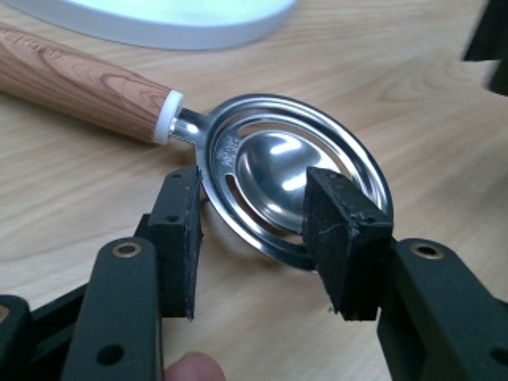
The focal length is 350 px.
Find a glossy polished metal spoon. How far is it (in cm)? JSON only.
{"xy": [264, 137], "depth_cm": 11.5}
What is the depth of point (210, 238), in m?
0.110
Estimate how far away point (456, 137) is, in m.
0.187
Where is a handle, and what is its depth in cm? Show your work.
Pixel: (24, 65)
Opposite edges: (16, 96), (37, 37)
Size in pixels = √((37 - 16)² + (96 - 37)²) = 63 px
Actual size ≈ 1.9 cm
Depth = focal length · actual size / size in pixels = 350 · 1.9 / 63 = 10.6 cm
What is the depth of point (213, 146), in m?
0.103
